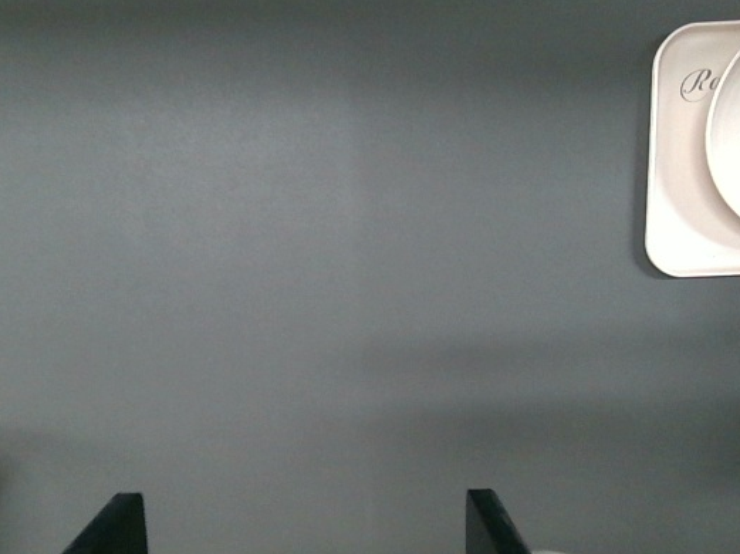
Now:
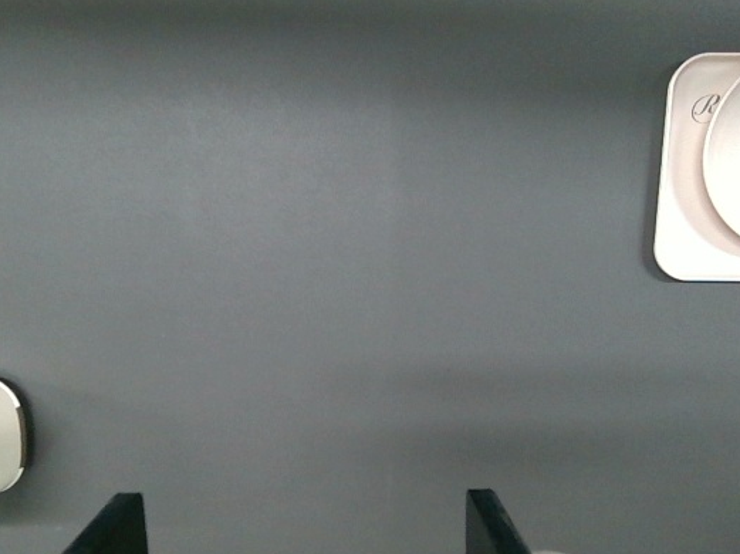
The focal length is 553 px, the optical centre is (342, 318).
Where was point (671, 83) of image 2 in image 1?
[655, 58]
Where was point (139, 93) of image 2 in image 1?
[69, 101]
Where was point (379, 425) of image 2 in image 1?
[355, 450]
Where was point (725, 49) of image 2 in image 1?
[714, 17]
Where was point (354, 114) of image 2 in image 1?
[306, 112]
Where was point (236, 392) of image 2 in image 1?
[197, 422]
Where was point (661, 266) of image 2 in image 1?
[654, 262]
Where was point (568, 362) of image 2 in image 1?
[557, 372]
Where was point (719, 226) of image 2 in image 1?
[715, 215]
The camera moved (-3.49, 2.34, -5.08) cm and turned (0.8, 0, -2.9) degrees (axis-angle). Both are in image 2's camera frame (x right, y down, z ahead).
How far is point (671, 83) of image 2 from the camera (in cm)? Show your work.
In image 1: (655, 58)
Lens distortion: small
With the camera's turn undone = (655, 58) rotated by (-0.8, 0, 2.9) degrees = (666, 83)
Disparity in x = 666 - 671 = -5 px, too small to triangulate
Estimated depth ≈ 53.6 cm
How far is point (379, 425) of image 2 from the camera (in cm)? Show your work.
In image 1: (355, 450)
Lens distortion: small
With the camera's turn undone = (355, 450) rotated by (-0.8, 0, 2.9) degrees = (348, 459)
Disparity in y = 459 - 425 = 34 px
Pixels from centre = 459 - 318 = 141 px
Depth = (focal length × move down - pixels from centre × move ahead) / disparity = (553 × 2.34 - 141 × (-5.08)) / 34 = (1294.02 - (-716.28)) / 34 = 2010.3 / 34 = 59.1 cm
